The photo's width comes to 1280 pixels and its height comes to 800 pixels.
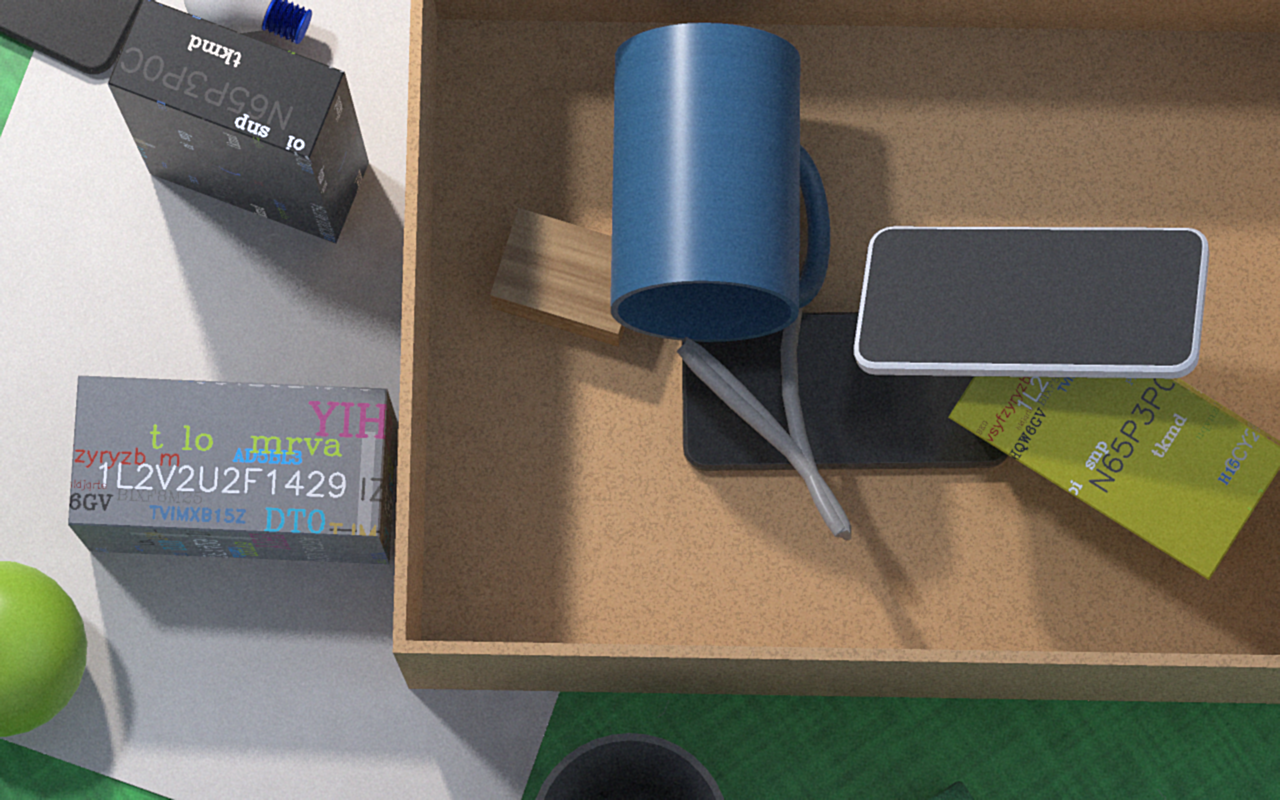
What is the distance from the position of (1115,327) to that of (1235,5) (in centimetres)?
18.6

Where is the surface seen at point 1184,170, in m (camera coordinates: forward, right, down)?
(2.036, 0.237, -0.100)

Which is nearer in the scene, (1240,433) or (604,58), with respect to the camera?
(1240,433)

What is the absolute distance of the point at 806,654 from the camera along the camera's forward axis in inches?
74.04

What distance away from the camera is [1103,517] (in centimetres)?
200.8

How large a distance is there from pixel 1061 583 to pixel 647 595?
0.178m

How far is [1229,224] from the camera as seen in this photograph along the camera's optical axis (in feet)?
6.665

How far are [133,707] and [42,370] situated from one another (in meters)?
0.153

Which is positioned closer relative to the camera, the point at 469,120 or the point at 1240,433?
the point at 1240,433

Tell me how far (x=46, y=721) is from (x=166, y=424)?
0.137 meters

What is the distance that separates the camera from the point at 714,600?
2003 mm

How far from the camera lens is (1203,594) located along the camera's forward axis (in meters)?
2.002

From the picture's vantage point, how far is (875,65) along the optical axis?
2.045 m

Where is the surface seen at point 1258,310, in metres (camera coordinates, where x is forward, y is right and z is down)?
(2.025, 0.268, -0.039)

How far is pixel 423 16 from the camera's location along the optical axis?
1.941 metres

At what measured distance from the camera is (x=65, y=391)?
2.024 m
